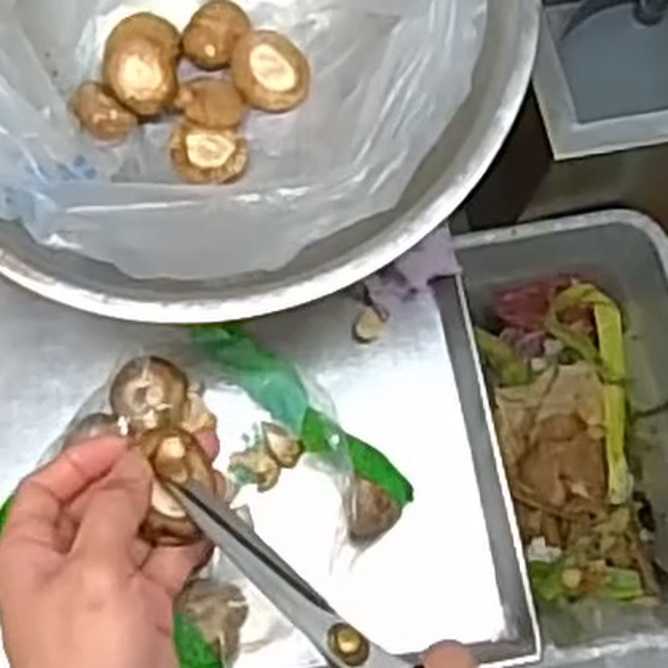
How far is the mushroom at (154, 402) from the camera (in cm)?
60.2
